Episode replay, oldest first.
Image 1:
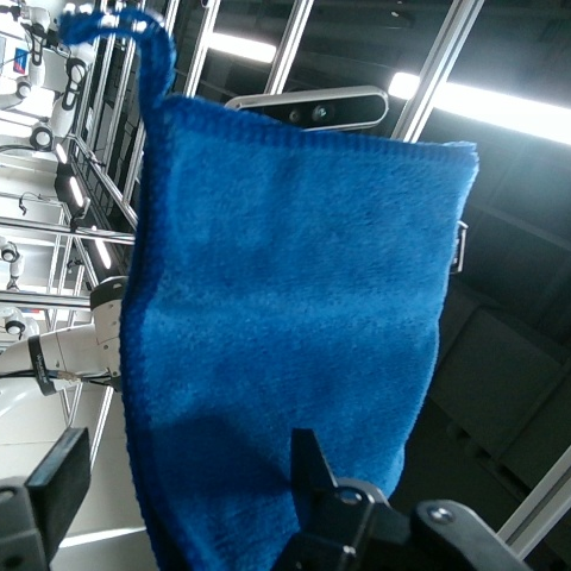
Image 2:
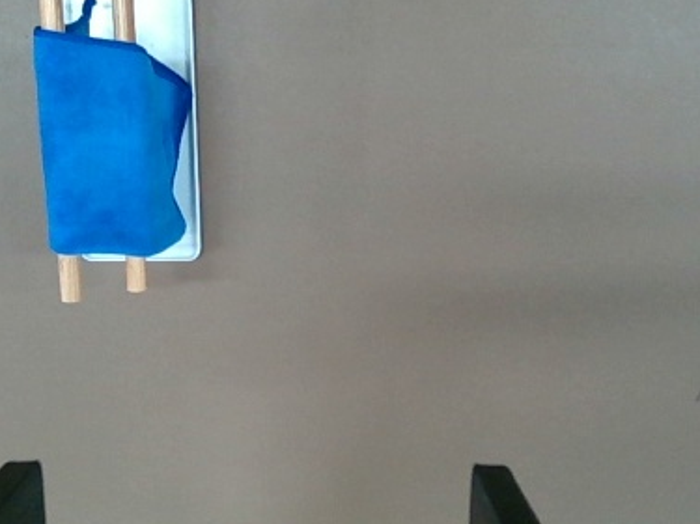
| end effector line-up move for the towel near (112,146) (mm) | left by 122; up by 94 |
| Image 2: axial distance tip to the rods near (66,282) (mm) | 351 |
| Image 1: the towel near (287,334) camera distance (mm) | 151 |
